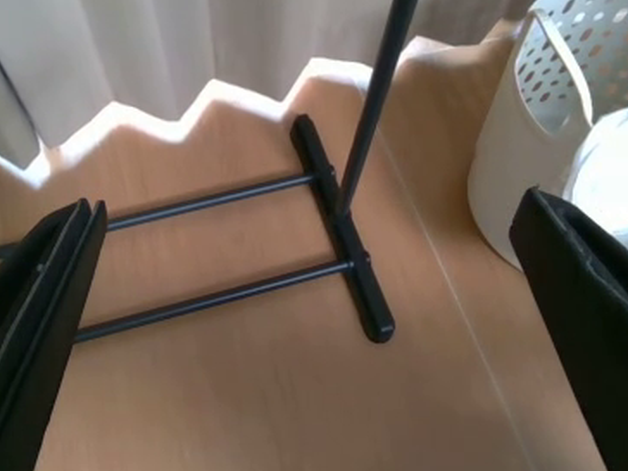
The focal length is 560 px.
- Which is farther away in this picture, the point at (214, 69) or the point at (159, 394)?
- The point at (214, 69)
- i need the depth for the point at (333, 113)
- 103.7cm
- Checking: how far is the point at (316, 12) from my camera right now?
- 95.3cm
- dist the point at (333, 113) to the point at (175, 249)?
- 38.6cm
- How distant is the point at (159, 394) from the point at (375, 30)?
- 68.3cm
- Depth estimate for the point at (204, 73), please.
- 95.3cm
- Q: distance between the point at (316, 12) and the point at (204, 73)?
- 21.3cm
